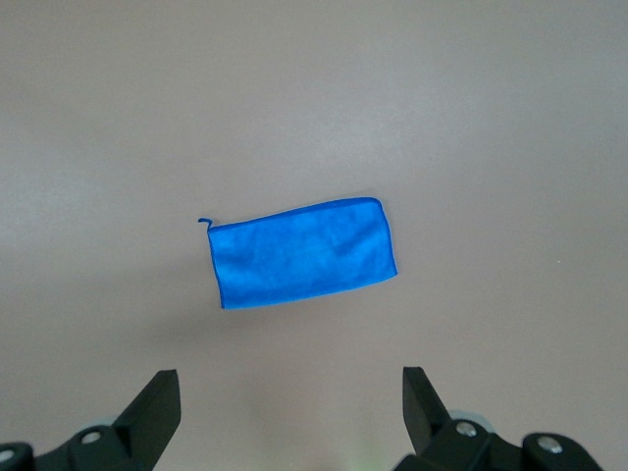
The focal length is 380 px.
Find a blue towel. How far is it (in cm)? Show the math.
Location: (330, 247)
Opposite edges: (213, 264), (389, 240)
Size in the image = √((389 − 213)² + (264 − 240)²) = 178 px
Physical size ≈ 29.4 cm
Distance = focal length × physical size ÷ size in the image = 380 × 29.4 ÷ 178 = 62.8 cm
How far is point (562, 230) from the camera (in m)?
0.625
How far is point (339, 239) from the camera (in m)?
0.627
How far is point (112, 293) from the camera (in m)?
0.638
